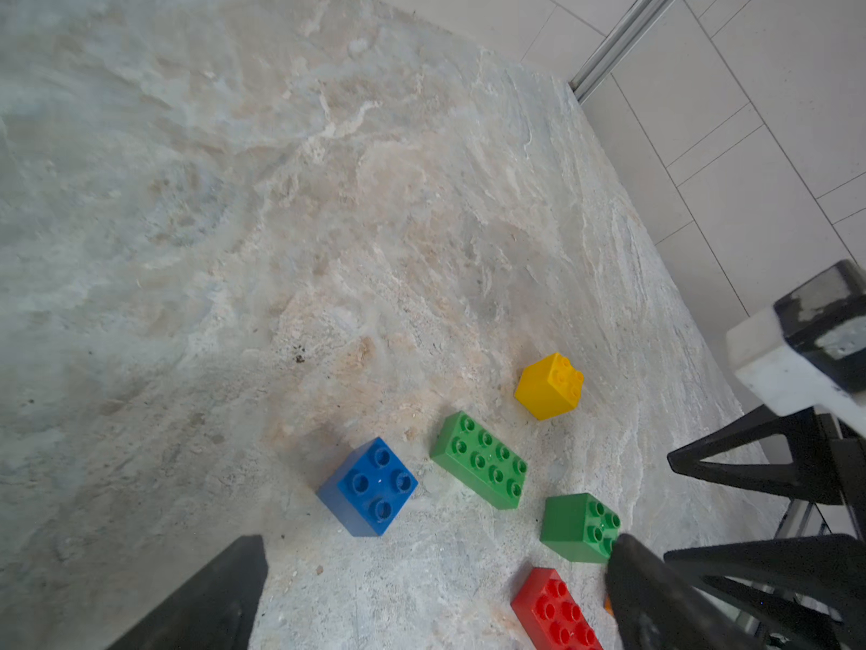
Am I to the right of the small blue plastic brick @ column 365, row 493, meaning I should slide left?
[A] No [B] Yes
B
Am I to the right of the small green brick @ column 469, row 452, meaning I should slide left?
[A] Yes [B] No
B
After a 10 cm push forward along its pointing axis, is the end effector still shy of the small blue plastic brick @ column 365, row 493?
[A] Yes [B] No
B
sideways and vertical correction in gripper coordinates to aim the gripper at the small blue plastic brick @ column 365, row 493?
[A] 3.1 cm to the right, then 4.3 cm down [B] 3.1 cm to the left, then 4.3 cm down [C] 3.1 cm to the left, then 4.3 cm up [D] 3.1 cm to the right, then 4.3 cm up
B
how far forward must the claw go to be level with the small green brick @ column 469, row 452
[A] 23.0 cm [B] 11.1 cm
B
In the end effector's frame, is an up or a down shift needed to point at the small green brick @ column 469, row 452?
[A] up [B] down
B
